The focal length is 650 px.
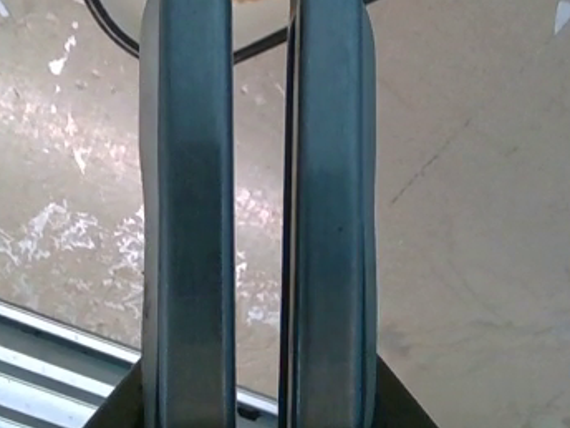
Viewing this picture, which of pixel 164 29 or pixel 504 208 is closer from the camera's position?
pixel 164 29

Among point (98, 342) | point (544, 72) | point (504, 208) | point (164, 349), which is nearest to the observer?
point (164, 349)

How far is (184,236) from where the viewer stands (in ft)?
0.25

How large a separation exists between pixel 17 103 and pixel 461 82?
19.6 cm

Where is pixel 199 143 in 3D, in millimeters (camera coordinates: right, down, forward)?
(-10, -8, 76)

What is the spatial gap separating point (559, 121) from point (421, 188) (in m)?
0.07

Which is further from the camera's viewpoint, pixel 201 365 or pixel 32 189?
pixel 32 189

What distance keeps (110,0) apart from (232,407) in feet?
0.73

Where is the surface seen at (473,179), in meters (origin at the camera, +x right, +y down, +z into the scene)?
(0.086, -0.016, 0.303)

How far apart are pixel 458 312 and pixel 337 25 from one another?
0.28 metres

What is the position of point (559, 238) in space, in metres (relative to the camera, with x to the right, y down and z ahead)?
(0.131, 0.011, 0.318)

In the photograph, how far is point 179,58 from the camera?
7.6 centimetres

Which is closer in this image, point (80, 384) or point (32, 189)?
point (32, 189)

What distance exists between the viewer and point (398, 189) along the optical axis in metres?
0.30

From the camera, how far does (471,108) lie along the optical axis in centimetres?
28.8

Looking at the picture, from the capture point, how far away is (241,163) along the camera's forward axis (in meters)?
0.30

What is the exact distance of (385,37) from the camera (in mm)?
272

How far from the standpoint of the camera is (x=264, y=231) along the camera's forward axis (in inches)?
12.28

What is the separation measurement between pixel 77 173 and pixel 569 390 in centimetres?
27.8

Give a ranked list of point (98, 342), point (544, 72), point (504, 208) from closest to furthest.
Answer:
point (544, 72), point (504, 208), point (98, 342)

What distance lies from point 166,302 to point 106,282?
0.26 meters

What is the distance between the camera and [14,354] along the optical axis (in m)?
0.34

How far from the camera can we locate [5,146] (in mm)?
289
